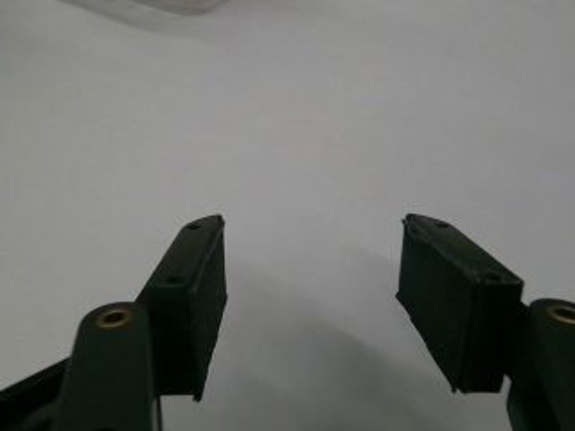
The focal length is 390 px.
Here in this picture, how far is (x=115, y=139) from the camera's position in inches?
7.49

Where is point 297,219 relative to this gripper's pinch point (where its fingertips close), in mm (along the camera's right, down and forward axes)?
(-3, -5, 45)

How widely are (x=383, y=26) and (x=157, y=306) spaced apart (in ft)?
0.877

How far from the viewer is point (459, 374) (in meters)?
0.076

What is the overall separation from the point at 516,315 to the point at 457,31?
25.4 centimetres

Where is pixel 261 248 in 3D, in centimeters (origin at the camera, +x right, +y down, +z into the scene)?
(-1.0, 1.3, 14.8)

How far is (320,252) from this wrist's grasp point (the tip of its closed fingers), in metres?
0.036

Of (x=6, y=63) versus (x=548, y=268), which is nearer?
(x=548, y=268)

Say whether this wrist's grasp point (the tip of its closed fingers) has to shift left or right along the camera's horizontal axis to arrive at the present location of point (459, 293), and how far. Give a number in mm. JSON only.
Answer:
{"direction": "right", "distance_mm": 26}

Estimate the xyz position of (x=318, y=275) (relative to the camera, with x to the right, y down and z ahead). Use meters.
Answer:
(0.011, 0.022, 0.141)

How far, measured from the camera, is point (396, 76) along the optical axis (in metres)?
0.228

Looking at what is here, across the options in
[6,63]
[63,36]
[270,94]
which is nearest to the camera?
[270,94]

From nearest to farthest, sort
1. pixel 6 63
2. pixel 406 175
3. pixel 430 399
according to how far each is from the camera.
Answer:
pixel 430 399
pixel 406 175
pixel 6 63

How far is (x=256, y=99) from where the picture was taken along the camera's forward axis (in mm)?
212

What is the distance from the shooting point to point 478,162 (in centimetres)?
18.0

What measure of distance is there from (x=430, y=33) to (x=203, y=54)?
0.152 m

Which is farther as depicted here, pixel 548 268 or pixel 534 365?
pixel 548 268

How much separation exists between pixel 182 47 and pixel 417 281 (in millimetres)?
226

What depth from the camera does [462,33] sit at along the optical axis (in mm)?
265

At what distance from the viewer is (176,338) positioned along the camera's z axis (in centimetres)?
6.9

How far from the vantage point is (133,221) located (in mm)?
157

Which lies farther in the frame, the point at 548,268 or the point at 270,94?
the point at 270,94

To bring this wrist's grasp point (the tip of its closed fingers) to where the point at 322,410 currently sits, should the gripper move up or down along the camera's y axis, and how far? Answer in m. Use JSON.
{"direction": "down", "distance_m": 0.050}

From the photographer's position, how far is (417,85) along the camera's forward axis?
22.2 cm

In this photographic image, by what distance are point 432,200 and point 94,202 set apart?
0.142 meters

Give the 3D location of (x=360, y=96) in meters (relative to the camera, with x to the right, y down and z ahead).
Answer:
(0.040, -0.066, 0.215)

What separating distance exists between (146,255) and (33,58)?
186mm
